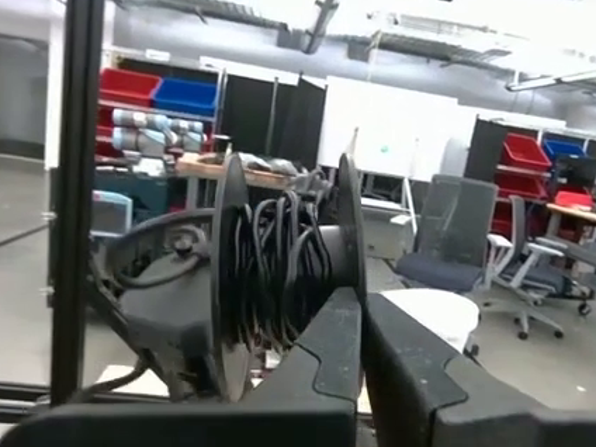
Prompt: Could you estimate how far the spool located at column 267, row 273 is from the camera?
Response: 0.4 feet

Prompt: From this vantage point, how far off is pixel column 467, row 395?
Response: 0.2 feet

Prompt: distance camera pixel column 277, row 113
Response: 14.0 feet

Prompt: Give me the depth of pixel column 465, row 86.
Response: 17.8 feet

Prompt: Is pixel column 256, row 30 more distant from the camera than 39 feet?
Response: no

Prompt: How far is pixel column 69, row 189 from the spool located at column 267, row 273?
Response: 1.9 feet

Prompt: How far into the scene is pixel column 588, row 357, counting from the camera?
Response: 10.1 feet

